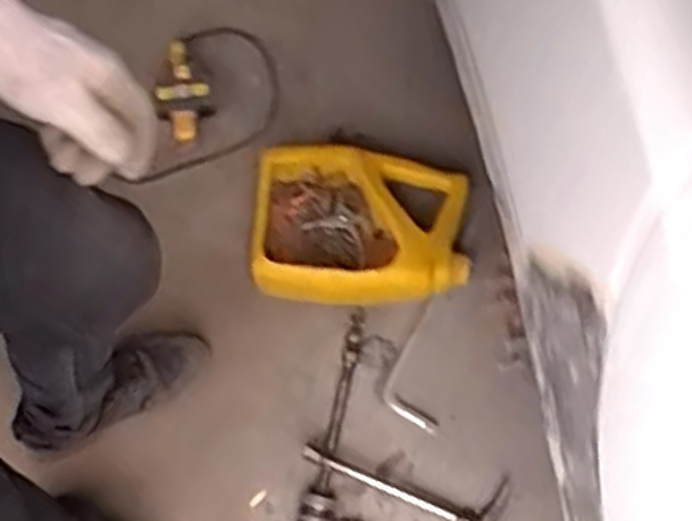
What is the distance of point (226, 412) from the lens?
1241mm

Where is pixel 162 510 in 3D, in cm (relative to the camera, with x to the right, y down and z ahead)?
(-23.8, 32.5, 121.1)

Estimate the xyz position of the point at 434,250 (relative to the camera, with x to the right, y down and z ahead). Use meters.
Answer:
(0.119, -0.014, 1.240)

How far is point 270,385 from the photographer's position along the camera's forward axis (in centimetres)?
124.5

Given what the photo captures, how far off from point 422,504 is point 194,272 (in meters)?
0.452

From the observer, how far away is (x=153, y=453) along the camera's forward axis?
4.044 feet

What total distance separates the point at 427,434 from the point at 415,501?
8.6 centimetres

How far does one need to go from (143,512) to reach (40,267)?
586 mm

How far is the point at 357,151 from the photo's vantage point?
1259 millimetres

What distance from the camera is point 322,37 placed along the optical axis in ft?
4.890

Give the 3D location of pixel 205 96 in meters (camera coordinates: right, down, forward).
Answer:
(-0.209, -0.245, 1.367)

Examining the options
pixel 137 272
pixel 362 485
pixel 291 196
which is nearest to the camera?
pixel 137 272

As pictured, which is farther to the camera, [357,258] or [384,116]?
[384,116]

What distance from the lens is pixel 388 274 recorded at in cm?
121.2

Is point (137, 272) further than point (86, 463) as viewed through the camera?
No

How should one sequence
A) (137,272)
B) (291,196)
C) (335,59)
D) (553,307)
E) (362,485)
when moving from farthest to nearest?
(335,59) > (291,196) > (362,485) > (137,272) > (553,307)

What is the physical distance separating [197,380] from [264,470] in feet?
0.504

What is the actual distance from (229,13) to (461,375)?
72.7 centimetres

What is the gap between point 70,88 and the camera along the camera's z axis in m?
0.573

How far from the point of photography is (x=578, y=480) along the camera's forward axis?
490 millimetres

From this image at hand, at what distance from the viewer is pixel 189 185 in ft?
4.463

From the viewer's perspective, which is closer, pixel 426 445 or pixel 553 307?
pixel 553 307

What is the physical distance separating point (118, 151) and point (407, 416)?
717 millimetres
